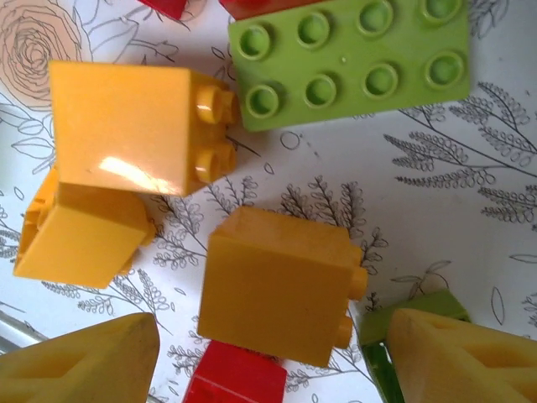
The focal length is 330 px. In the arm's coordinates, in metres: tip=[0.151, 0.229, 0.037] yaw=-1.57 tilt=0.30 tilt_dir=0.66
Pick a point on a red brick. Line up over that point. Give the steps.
Red brick: at (236, 379)
Going straight down, the gripper lands at: (275, 326)
Offset right in the image ≈ -0.015 m
Offset up in the image ≈ -0.028 m
Image right, in the arm's axes = (cos(yaw), sin(yaw)) = (cos(-1.57), sin(-1.57)) = (0.001, -1.000)
Image up, in the arm's axes = (-sin(yaw), cos(yaw)) = (1.000, 0.001)
Move = offset right × image right + offset up × image up = -0.015 × (0.001, -1.000) + (-0.028) × (1.000, 0.001) = (-0.028, 0.015) m
New position = tip + move = (0.151, 0.229) + (-0.028, 0.015) = (0.123, 0.244) m
Length of the move = √((-0.028)² + 0.015²) = 0.032 m
Already lined up (within 0.02 m)? 0.032 ≥ 0.02, so no
